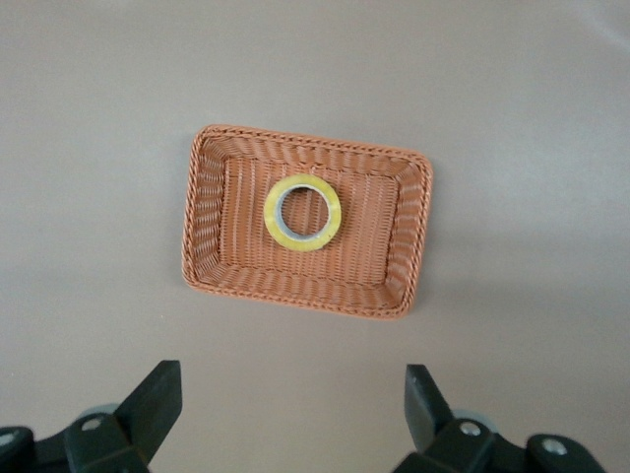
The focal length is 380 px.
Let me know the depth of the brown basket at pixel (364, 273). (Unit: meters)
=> Roughly 0.613 m
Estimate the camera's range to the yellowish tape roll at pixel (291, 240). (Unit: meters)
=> Roughly 0.582 m
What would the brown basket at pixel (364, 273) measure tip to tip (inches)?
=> Roughly 13.7 in
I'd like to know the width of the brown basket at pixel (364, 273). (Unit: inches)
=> Roughly 9.6 in
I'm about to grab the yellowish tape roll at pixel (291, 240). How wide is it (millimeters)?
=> Roughly 116 mm
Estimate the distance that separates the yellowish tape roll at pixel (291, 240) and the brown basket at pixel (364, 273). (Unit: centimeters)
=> Roughly 13.0 cm
